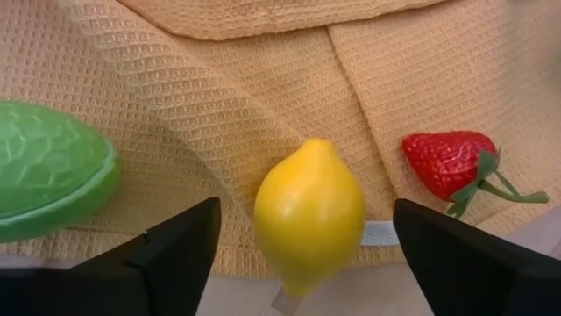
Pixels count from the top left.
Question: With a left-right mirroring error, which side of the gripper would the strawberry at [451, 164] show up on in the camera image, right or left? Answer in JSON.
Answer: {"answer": "left"}

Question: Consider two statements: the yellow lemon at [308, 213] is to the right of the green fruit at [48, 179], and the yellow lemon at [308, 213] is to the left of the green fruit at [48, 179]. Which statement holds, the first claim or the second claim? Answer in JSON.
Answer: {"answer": "the first claim"}

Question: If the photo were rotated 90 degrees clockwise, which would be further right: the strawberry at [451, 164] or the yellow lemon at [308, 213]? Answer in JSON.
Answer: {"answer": "the strawberry"}

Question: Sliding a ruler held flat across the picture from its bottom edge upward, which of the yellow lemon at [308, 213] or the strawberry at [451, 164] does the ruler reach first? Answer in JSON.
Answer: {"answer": "the yellow lemon"}

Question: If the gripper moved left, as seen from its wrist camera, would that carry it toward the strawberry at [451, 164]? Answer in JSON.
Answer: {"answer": "no"}

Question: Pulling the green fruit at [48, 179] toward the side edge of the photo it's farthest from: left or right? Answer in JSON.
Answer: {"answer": "right"}

